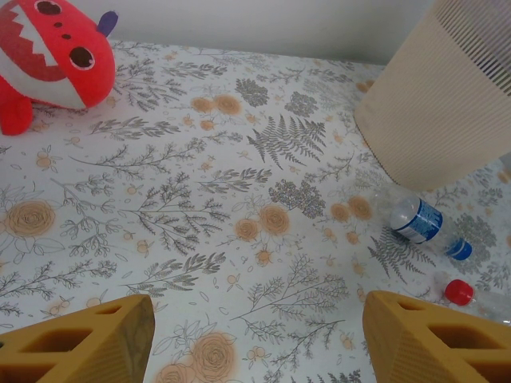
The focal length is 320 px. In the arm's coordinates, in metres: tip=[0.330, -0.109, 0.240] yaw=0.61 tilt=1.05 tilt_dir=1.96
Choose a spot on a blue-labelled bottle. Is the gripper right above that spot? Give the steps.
Blue-labelled bottle: at (417, 219)
Where the gripper would land: (167, 363)
Error right in the image ~ 0.302 m
Error up in the image ~ 0.173 m
Image right, in the arm's axes = (cos(yaw), sin(yaw)) = (cos(0.61), sin(0.61)) = (0.820, 0.573)
Image up, in the arm's axes = (-sin(yaw), cos(yaw)) = (-0.573, 0.820)
Move = error right * image right + error up * image up = 0.302 * (0.820, 0.573) + 0.173 * (-0.573, 0.820) = (0.149, 0.315) m
Goal = tip + move = (0.330, -0.109) + (0.149, 0.315) = (0.479, 0.206) m
Length of the move = sqrt(0.149**2 + 0.315**2) = 0.348 m
Lined up (within 0.02 m)? 0.348 >= 0.02, so no
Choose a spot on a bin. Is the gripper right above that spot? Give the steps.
Bin: at (447, 96)
Where the gripper would land: (167, 363)
Error right in the image ~ 0.303 m
Error up in the image ~ 0.306 m
Image right, in the arm's axes = (cos(yaw), sin(yaw)) = (cos(0.61), sin(0.61)) = (0.820, 0.573)
Image up, in the arm's axes = (-sin(yaw), cos(yaw)) = (-0.573, 0.820)
Move = error right * image right + error up * image up = 0.303 * (0.820, 0.573) + 0.306 * (-0.573, 0.820) = (0.073, 0.425) m
Goal = tip + move = (0.330, -0.109) + (0.073, 0.425) = (0.403, 0.316) m
Length of the move = sqrt(0.073**2 + 0.425**2) = 0.431 m
Lined up (within 0.02 m)? 0.431 >= 0.02, so no
